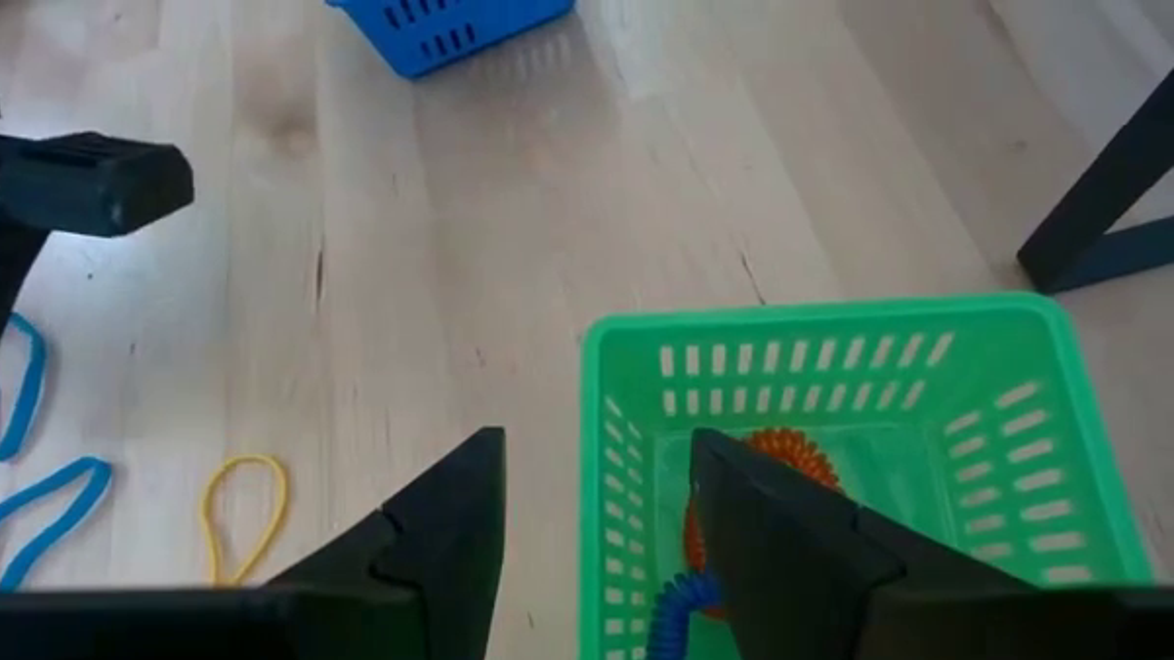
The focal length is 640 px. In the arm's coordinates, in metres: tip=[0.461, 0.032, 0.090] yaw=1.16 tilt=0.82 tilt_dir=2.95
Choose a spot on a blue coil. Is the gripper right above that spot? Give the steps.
Blue coil: at (690, 594)
Spot straight below the gripper: (649, 533)
Error right in the picture ≈ 0.011 m
Error up in the picture ≈ -0.018 m
Picture right, in the arm's axes = (cos(yaw), sin(yaw)) = (cos(1.16), sin(1.16)) = (0.399, 0.917)
Picture up, in the arm's axes = (-sin(yaw), cos(yaw)) = (-0.917, 0.399)
Move = error right × picture right + error up × picture up = 0.011 × (0.399, 0.917) + (-0.018) × (-0.917, 0.399) = (0.021, 0.003) m
Target = tip + move = (0.461, 0.032) + (0.021, 0.003) = (0.482, 0.035) m
Length of the move = √(0.021² + 0.003²) = 0.021 m
Lined up (within 0.02 m)? 0.021 ≥ 0.02, so no
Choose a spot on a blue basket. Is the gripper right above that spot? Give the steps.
Blue basket: at (424, 32)
Spot straight below the gripper: (649, 533)
Error right in the picture ≈ -0.081 m
Error up in the picture ≈ 0.210 m
Picture right, in the arm's axes = (cos(yaw), sin(yaw)) = (cos(1.16), sin(1.16)) = (0.399, 0.917)
Picture up, in the arm's axes = (-sin(yaw), cos(yaw)) = (-0.917, 0.399)
Move = error right × picture right + error up × picture up = -0.081 × (0.399, 0.917) + 0.210 × (-0.917, 0.399) = (-0.225, 0.010) m
Target = tip + move = (0.461, 0.032) + (-0.225, 0.010) = (0.236, 0.042) m
Length of the move = √((-0.225)² + 0.010²) = 0.225 m
Lined up (within 0.02 m)? 0.225 ≥ 0.02, so no
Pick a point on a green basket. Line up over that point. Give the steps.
Green basket: at (932, 389)
Spot straight below the gripper: (649, 533)
Error right in the picture ≈ 0.083 m
Error up in the picture ≈ 0.035 m
Picture right, in the arm's axes = (cos(yaw), sin(yaw)) = (cos(1.16), sin(1.16)) = (0.399, 0.917)
Picture up, in the arm's axes = (-sin(yaw), cos(yaw)) = (-0.917, 0.399)
Move = error right × picture right + error up × picture up = 0.083 × (0.399, 0.917) + 0.035 × (-0.917, 0.399) = (0.001, 0.090) m
Target = tip + move = (0.461, 0.032) + (0.001, 0.090) = (0.462, 0.122) m
Length of the move = √(0.001² + 0.090²) = 0.090 m
Lined up already (within 0.02 m)? 0.090 ≥ 0.02, so no
